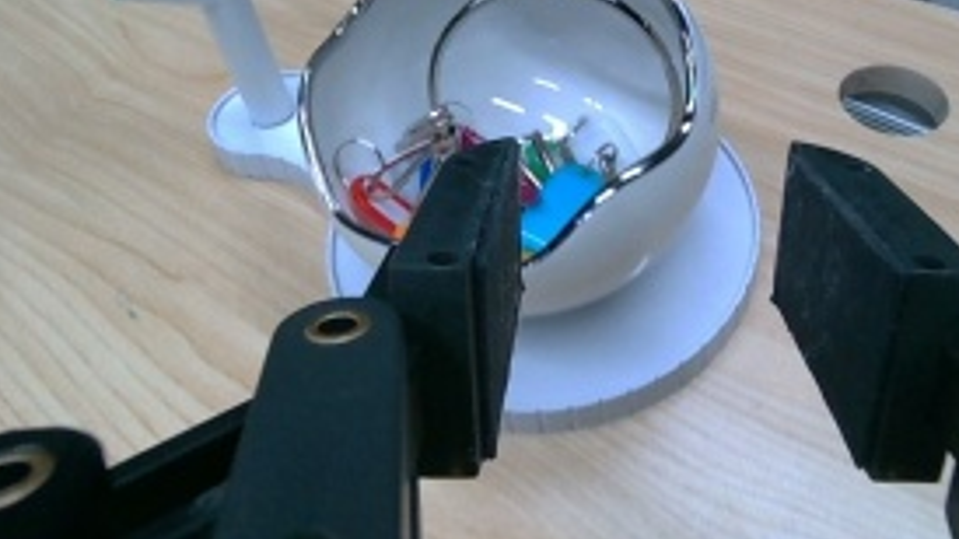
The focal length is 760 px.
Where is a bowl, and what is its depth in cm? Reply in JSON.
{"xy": [516, 36], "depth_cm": 29.2}
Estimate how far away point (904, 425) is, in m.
0.08
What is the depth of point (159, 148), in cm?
35.8
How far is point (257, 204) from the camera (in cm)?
33.0
